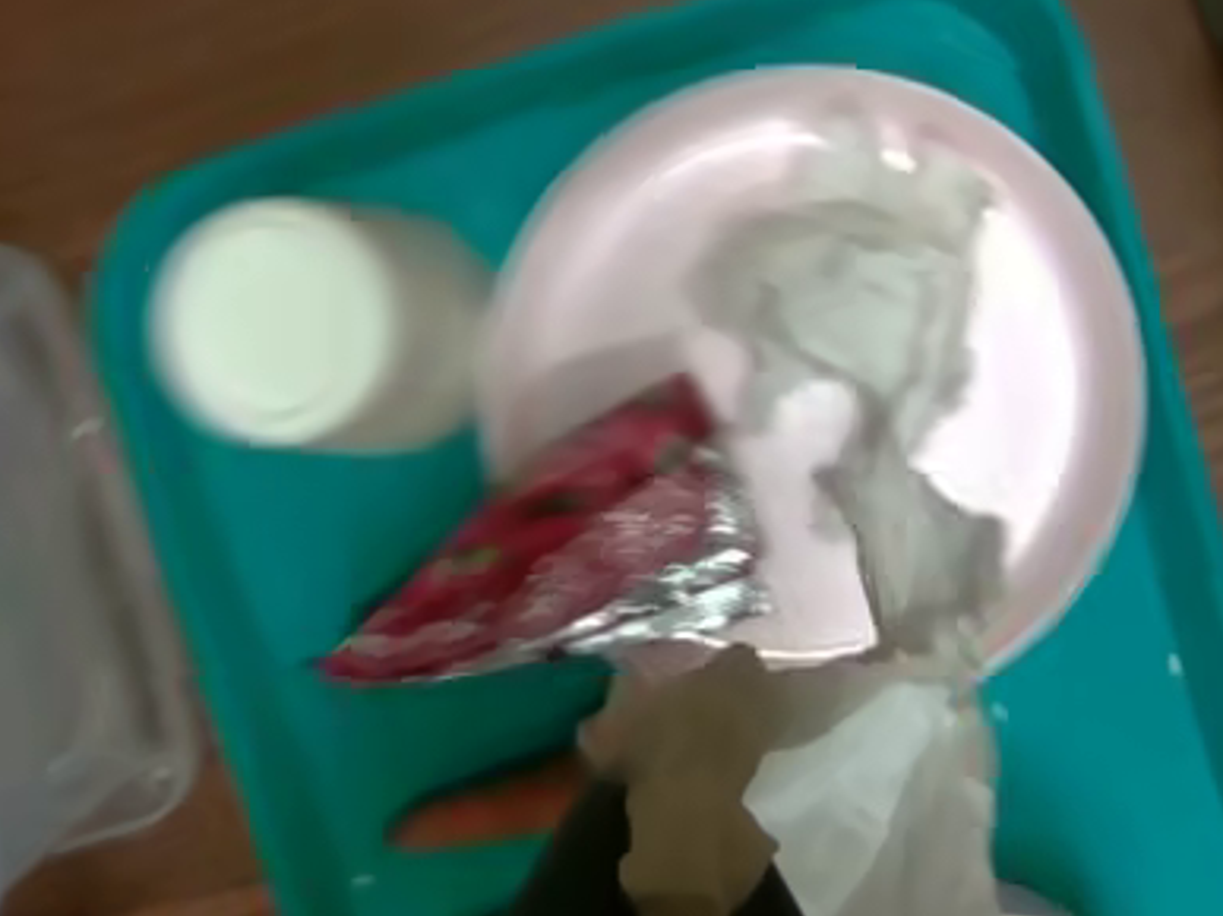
Prompt: Find the true width of the white cup located at (292, 326). Measure in inches.
Response: roughly 2.2 inches

Prompt: Which is the closer of the two, the white cup located at (292, 326) or the round pale plate located at (1050, 342)?
Response: the white cup

